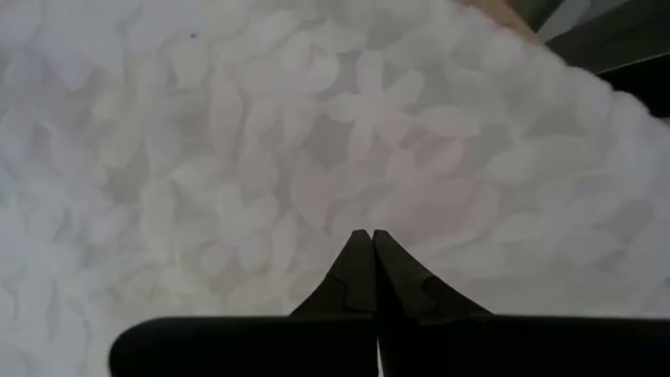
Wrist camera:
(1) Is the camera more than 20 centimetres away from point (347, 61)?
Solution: no
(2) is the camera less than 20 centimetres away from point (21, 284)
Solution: yes
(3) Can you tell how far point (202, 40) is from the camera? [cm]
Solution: 12.2
